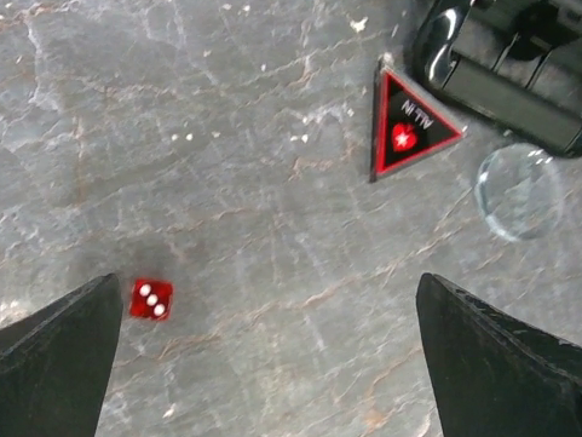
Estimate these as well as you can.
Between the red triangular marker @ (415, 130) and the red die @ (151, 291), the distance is 17 centimeters.
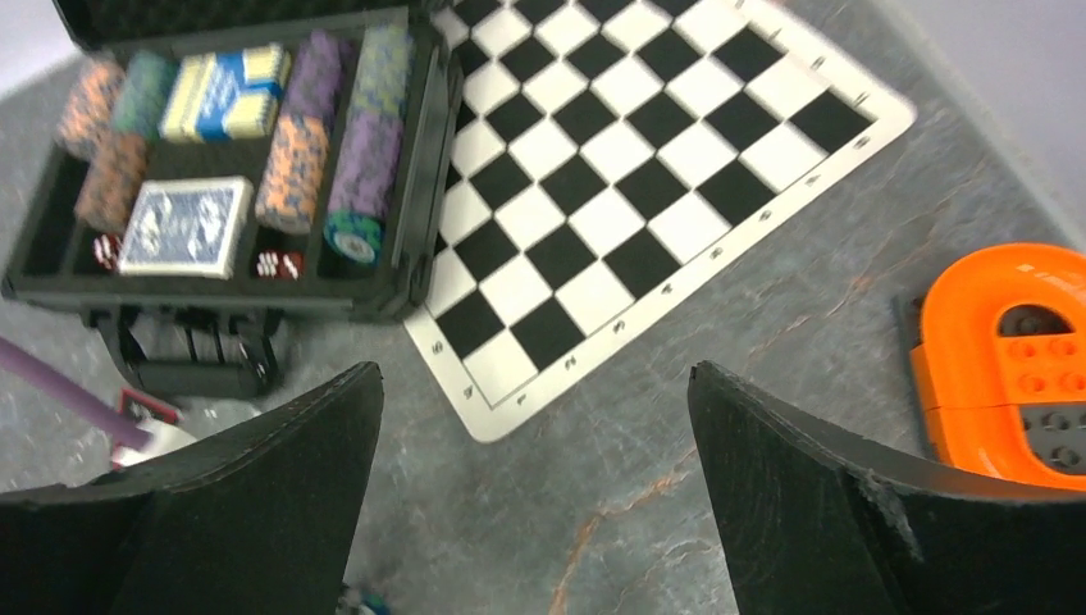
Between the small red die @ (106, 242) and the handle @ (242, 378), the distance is 15 centimeters.
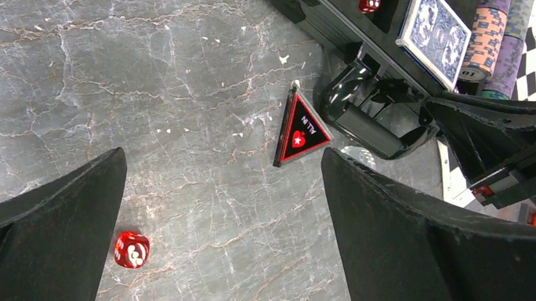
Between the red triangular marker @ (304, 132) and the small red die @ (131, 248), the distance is 17 centimeters.
